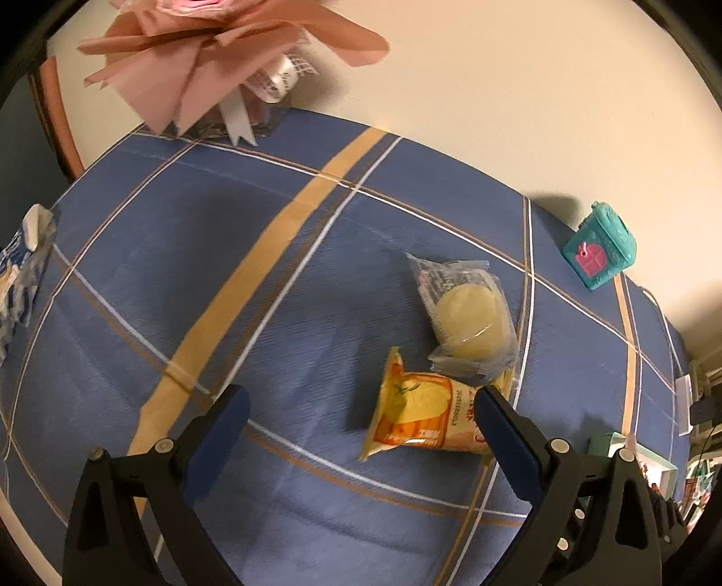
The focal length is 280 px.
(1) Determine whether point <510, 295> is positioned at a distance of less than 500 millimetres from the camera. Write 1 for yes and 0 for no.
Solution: 1
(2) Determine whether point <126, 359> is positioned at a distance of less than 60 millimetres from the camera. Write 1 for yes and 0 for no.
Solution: 0
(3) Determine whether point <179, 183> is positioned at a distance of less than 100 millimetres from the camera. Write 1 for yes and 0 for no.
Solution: 0
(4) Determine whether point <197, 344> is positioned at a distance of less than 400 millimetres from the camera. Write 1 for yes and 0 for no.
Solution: 1
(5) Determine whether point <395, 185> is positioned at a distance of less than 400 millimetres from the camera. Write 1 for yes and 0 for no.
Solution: 1
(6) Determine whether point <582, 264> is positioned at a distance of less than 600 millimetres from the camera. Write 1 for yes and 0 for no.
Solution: 1
